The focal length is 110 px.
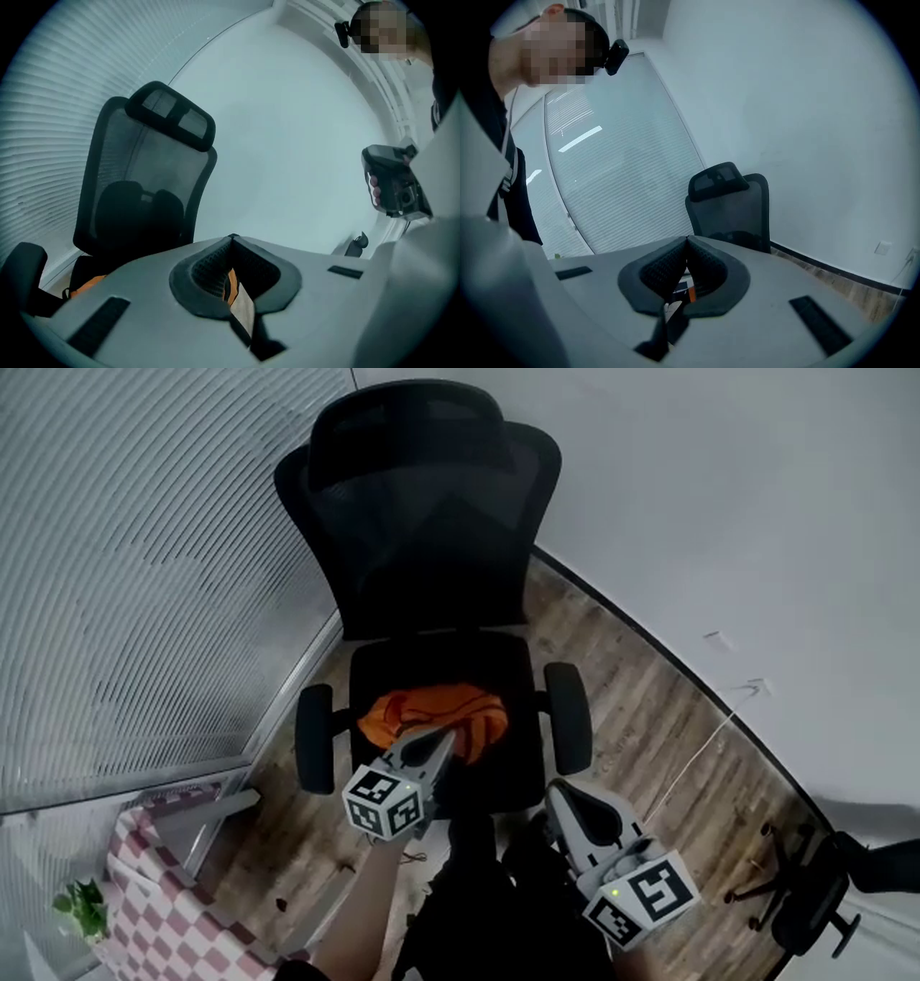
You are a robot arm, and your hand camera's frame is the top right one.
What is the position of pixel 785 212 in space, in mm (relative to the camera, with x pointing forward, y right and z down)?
(644, 729, 232)

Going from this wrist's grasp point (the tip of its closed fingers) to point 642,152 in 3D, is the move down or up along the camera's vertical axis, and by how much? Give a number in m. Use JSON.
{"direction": "up", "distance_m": 0.254}

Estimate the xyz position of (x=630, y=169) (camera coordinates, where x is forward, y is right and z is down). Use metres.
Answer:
(0.684, -0.401, -0.084)

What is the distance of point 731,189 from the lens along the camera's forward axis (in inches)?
22.73

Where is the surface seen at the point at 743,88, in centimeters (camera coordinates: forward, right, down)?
(52.2, 34.0, -58.8)

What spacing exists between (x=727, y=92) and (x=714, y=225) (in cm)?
91.1

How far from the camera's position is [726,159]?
91.3 centimetres

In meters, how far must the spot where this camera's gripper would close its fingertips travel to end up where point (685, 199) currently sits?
0.675

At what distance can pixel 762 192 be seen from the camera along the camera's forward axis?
0.499 metres

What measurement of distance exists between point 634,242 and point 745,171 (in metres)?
1.031

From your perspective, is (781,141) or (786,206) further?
(786,206)

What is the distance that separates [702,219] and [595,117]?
105.9 cm

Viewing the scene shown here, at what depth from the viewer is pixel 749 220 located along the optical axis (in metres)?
0.511

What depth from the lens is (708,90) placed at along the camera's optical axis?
74.5 centimetres

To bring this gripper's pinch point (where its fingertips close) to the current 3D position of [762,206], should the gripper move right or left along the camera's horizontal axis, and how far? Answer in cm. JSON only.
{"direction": "right", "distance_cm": 38.3}

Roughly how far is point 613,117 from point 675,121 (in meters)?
0.470

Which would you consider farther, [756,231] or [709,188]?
[709,188]

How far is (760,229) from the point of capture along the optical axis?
18.50 inches

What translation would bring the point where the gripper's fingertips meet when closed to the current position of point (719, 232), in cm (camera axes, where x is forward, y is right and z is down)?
(49.3, 18.5, 24.5)

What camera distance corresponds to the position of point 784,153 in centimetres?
51.9

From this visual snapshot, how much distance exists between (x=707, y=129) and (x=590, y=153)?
0.917 meters

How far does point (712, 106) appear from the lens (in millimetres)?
814

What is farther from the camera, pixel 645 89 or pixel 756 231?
pixel 645 89

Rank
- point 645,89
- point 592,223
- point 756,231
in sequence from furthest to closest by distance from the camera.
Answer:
point 645,89 > point 592,223 > point 756,231

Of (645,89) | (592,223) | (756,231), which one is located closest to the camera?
(756,231)

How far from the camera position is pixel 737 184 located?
53.9cm

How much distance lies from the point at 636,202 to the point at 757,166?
35.95 inches
